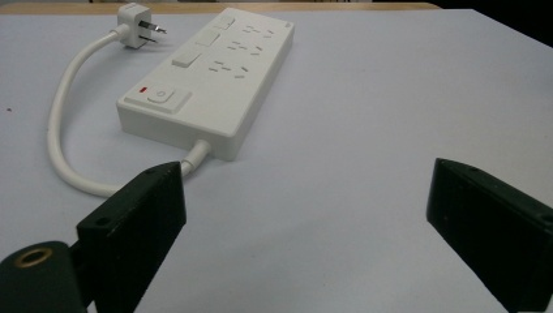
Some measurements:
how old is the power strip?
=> i can't tell how old it is from the photo.
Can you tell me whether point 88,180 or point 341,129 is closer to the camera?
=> Point 88,180 is in front.
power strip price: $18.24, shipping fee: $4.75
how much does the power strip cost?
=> the power strip costs $18.24.
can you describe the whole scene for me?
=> a white power strip with its cord and plug lies on a pale tabletop, toward the upper left. two black gripper fingers come in from the lower left and right edges, with empty table between them.
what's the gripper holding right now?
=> nothing, it's empty
